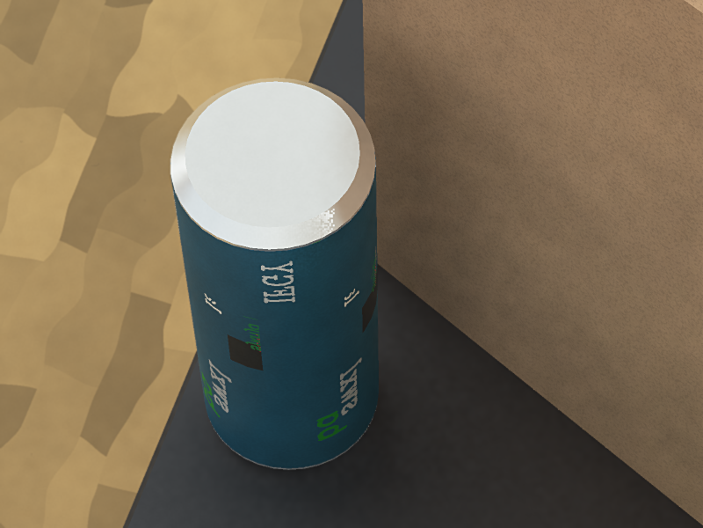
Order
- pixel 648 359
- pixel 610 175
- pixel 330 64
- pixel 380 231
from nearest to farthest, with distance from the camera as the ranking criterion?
1. pixel 610 175
2. pixel 648 359
3. pixel 380 231
4. pixel 330 64

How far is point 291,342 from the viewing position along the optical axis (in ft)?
2.07

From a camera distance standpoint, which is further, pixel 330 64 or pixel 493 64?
pixel 330 64

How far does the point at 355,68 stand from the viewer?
778mm

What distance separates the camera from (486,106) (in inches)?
24.26

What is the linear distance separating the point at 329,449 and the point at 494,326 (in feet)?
0.20

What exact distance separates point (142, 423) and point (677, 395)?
80.7cm

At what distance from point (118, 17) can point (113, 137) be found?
9.8 centimetres

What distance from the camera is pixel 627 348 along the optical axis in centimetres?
64.9

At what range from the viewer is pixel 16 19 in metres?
1.58

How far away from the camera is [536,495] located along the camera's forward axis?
2.285ft

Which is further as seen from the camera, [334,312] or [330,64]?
[330,64]

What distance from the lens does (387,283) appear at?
735 mm

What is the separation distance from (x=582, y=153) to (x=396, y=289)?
0.15 m

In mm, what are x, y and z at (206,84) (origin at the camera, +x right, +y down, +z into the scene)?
(-97, -119, 1551)

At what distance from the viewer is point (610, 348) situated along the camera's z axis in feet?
2.16

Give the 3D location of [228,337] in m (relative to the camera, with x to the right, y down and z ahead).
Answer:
(-0.033, 0.020, 0.637)
